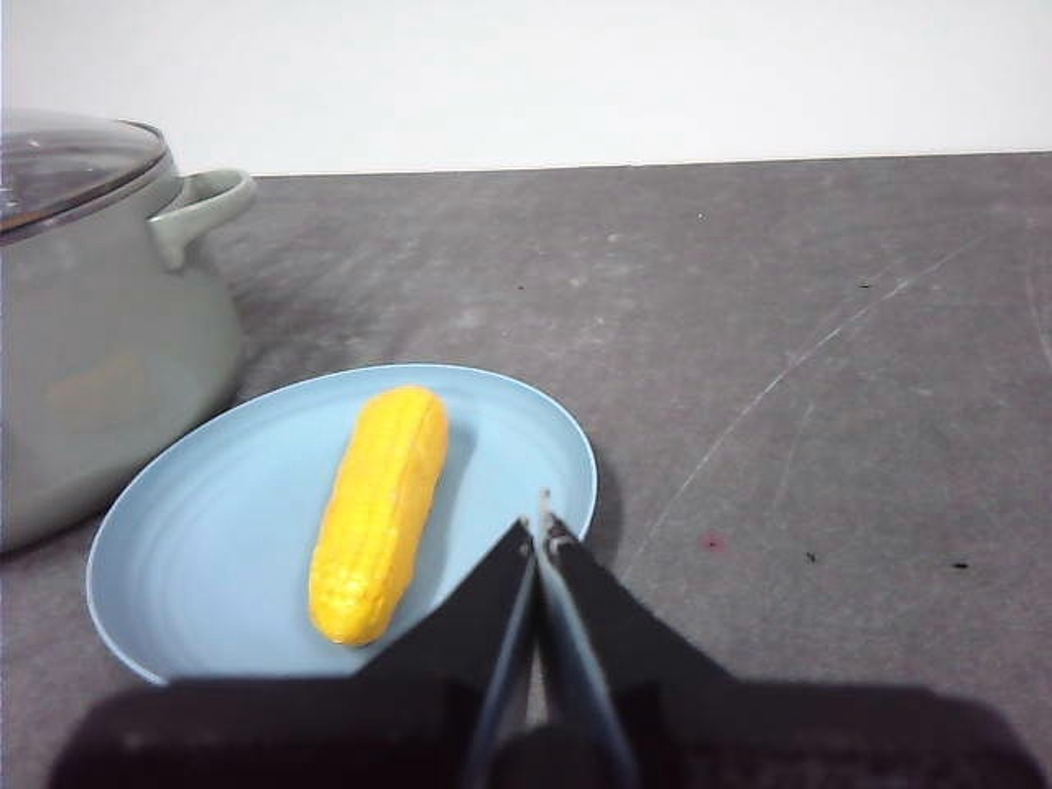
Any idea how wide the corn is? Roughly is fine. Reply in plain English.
Around 4 cm across.
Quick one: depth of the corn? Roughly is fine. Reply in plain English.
26 cm, roughly.
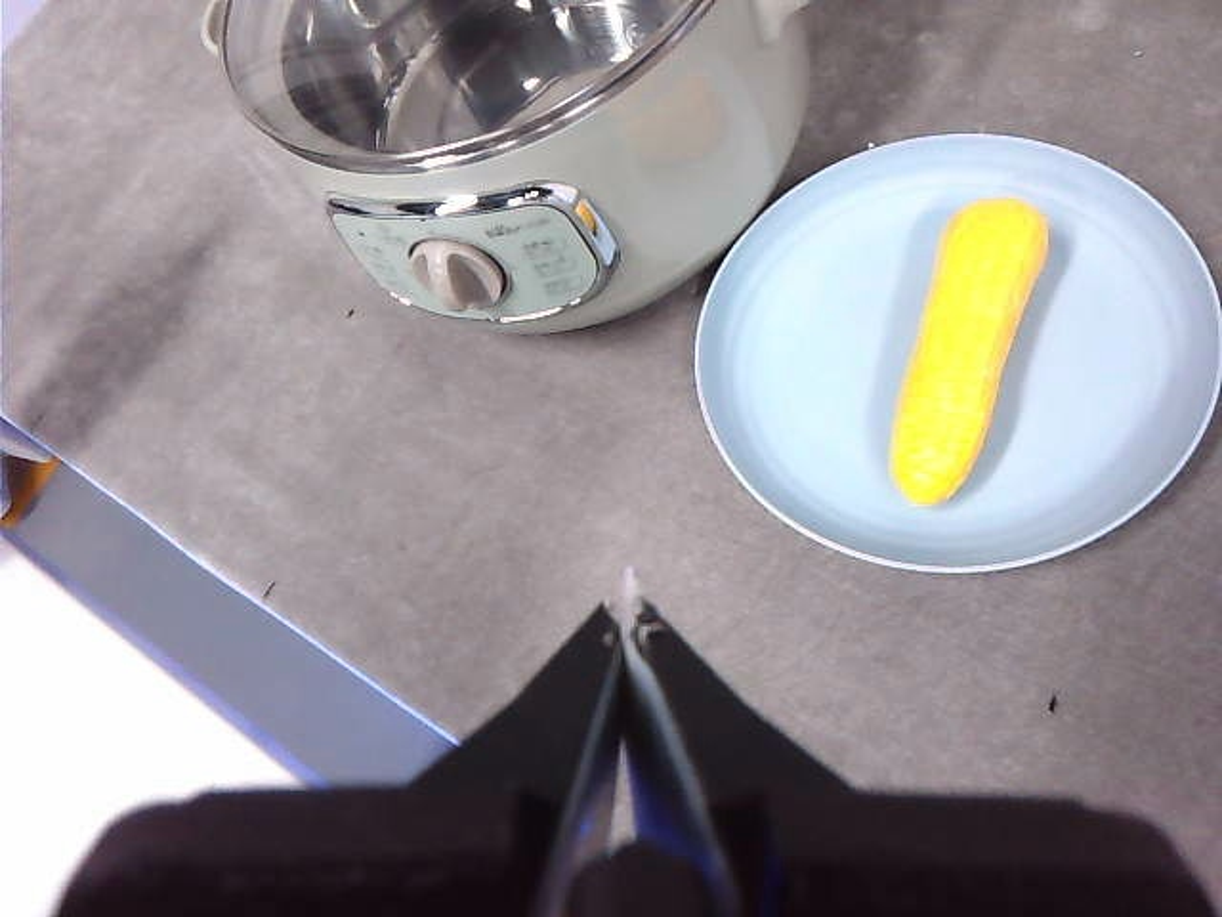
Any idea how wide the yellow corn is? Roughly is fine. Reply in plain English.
Around 3 cm across.
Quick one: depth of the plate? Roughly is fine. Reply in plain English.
40 cm, roughly.
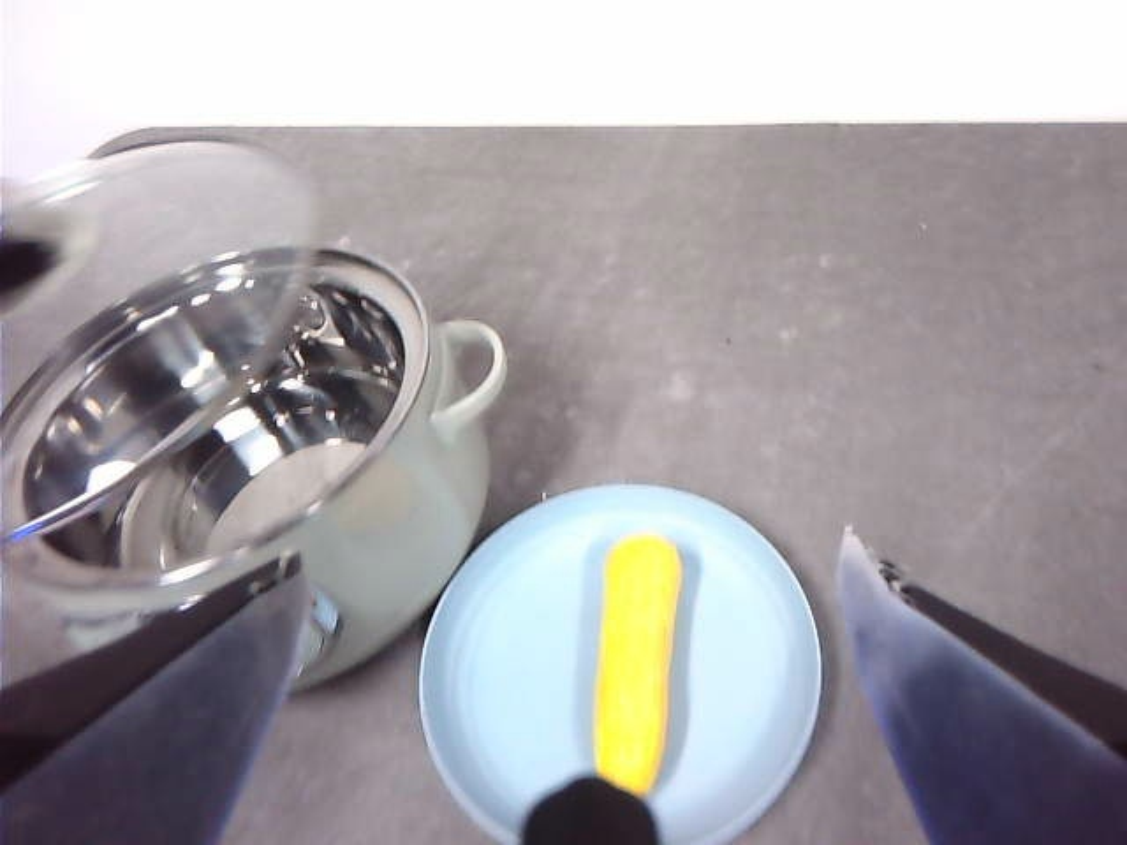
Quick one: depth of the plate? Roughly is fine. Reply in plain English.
43 cm, roughly.
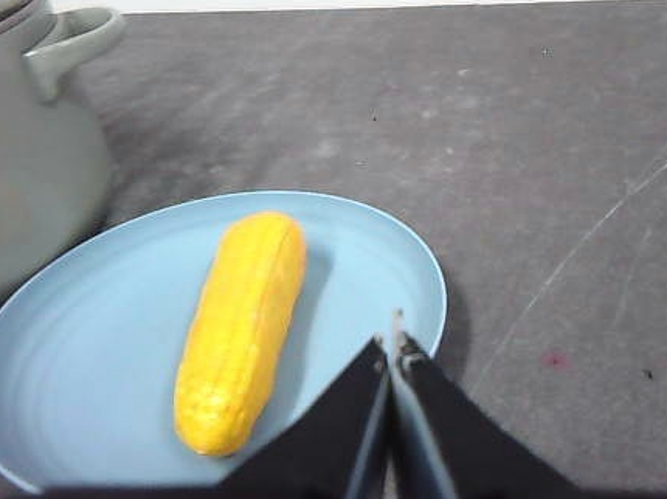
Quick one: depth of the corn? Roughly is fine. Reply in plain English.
27 cm, roughly.
